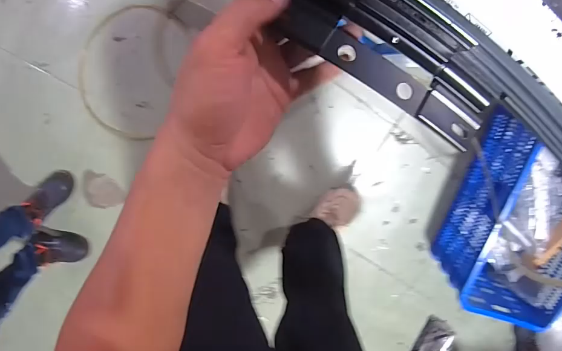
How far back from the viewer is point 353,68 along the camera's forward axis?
9.55 inches

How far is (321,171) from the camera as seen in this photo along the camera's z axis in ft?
3.755

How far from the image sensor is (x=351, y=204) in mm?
1121

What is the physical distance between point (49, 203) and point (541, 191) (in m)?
1.615

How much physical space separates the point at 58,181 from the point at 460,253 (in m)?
1.314

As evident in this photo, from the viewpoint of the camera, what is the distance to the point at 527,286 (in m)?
1.022

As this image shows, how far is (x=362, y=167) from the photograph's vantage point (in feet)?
3.736

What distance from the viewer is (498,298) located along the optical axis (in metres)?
0.954

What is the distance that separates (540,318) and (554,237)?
28.5 centimetres

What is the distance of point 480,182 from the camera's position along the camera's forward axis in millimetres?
1014

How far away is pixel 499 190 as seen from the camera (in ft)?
2.875

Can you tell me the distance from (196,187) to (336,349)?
20.72 inches

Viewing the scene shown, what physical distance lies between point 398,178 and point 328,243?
337mm

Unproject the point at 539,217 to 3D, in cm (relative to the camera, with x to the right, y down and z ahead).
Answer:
(83.6, 9.3, 99.0)

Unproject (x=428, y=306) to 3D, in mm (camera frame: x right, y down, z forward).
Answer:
(536, 453, 1202)

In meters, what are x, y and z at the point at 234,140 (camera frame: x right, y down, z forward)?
(-0.031, -0.024, 0.246)

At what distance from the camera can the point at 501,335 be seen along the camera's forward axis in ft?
4.257
